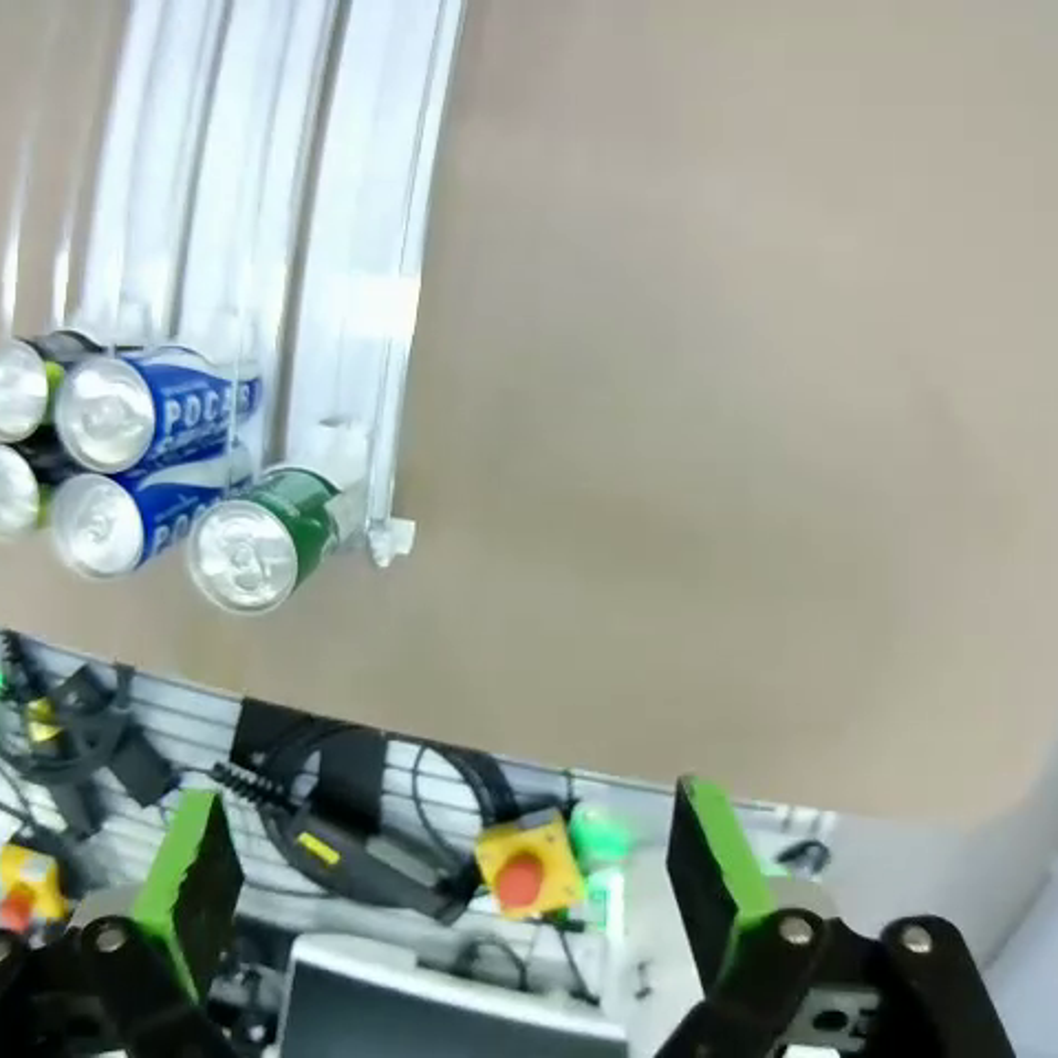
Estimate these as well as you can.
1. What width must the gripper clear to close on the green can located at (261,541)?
4.7 cm
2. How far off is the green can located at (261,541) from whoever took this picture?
33.3 cm
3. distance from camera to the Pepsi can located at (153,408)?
32.5 cm
